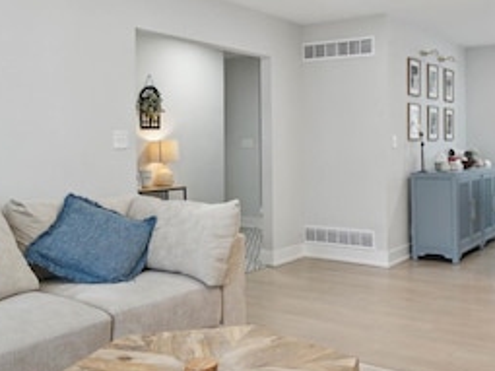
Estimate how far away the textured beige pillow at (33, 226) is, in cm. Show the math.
Opposite edges: (1, 208), (60, 208)
Actual span ≈ 32.5 cm
Span in the image = 60 - 1 = 59 px
Focal length ≈ 570 px
Distance from the camera = focal length · actual span / span in the image = 570 · 32.5 / 59 = 314.0 cm
